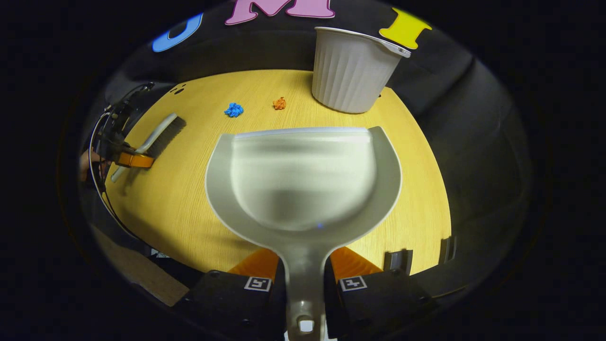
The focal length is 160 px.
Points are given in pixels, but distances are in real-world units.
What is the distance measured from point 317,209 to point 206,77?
79.1cm

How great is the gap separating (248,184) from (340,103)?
0.978 feet

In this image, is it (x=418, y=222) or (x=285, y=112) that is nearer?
(x=418, y=222)

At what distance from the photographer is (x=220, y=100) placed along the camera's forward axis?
0.357 m

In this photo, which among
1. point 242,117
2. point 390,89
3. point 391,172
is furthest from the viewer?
point 390,89

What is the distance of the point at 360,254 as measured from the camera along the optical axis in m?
0.193

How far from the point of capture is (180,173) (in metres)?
0.241

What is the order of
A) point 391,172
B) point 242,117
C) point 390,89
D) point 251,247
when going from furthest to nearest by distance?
point 390,89, point 242,117, point 251,247, point 391,172

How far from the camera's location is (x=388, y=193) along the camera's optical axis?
0.430ft

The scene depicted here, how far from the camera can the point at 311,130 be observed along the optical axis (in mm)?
172

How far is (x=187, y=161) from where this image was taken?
25.6 cm

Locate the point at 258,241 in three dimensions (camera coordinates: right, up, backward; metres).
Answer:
(-0.039, -0.065, -0.114)

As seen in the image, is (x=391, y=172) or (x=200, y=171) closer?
(x=391, y=172)

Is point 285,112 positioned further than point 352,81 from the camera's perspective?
Yes

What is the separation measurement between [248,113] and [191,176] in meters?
0.216

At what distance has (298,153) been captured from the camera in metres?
0.177

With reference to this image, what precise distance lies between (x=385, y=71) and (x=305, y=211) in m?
0.317

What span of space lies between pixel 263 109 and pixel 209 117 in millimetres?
153

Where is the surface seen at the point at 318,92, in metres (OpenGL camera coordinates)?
(0.037, 0.237, -0.332)

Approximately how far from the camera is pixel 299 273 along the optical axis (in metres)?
0.089

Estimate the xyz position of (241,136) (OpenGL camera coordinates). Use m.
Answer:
(-0.080, 0.056, -0.179)

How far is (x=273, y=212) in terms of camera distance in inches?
6.23

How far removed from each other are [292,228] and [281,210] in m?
0.026
